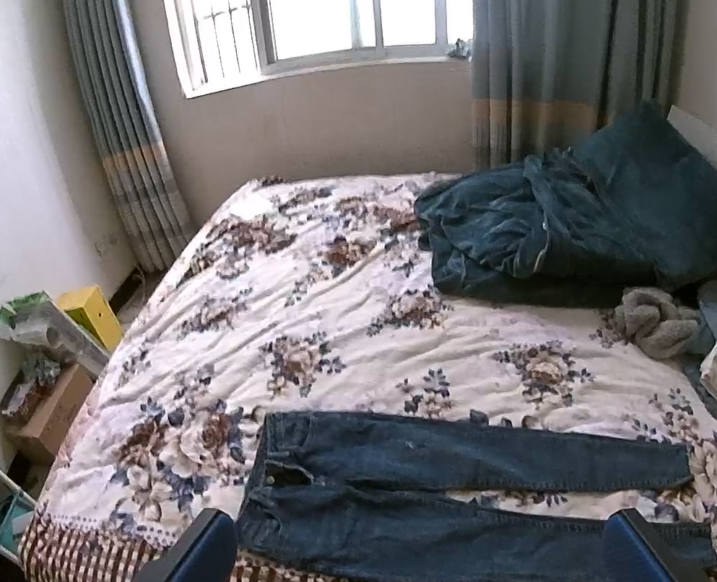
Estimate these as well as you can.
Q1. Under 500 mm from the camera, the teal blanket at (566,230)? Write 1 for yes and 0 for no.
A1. 0

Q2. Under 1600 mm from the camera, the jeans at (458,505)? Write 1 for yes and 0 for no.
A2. 1

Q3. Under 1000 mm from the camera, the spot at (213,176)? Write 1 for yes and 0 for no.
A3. 0

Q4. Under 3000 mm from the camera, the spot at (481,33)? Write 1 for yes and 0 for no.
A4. 1

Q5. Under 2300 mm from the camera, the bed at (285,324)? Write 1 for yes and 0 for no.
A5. 1

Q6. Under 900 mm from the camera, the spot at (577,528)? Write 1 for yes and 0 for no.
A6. 1

